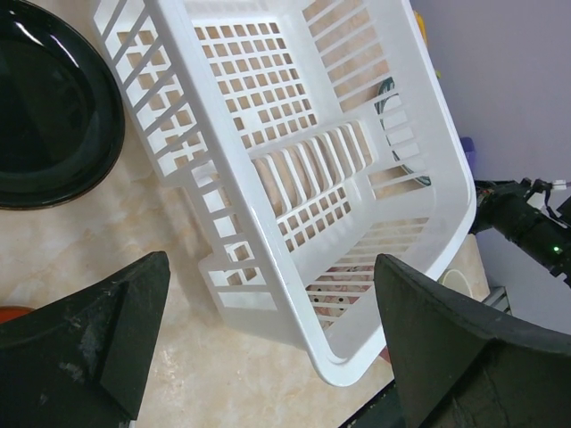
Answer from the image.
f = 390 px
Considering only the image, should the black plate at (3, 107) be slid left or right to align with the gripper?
Right.
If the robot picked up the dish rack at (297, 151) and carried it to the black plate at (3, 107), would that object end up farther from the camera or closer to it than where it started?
Closer.
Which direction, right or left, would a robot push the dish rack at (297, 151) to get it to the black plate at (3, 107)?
Left.
